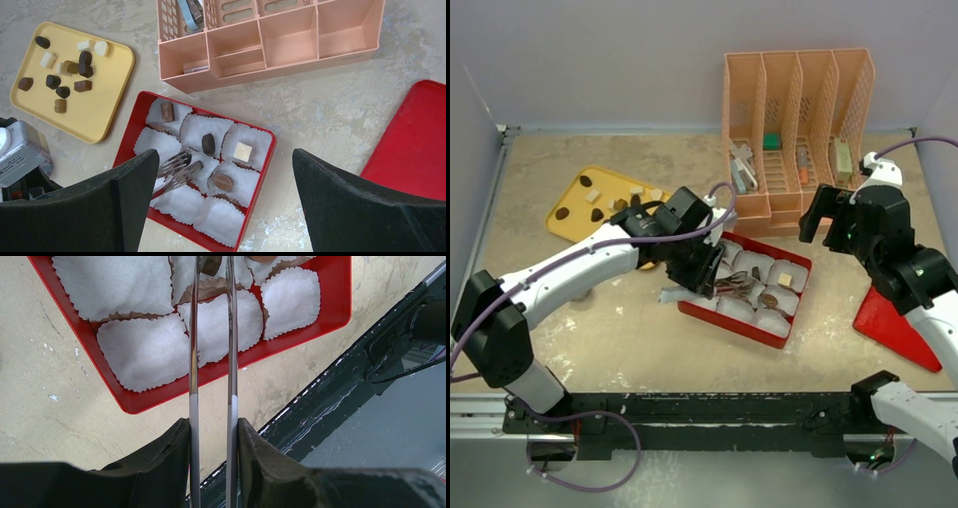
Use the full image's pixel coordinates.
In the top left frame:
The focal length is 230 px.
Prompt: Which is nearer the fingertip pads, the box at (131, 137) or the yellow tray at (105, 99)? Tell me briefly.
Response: The box is closer.

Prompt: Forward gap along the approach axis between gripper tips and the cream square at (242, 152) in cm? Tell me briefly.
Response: 12.7 centimeters.

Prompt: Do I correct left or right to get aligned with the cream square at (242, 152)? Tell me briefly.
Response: Right, that's it.

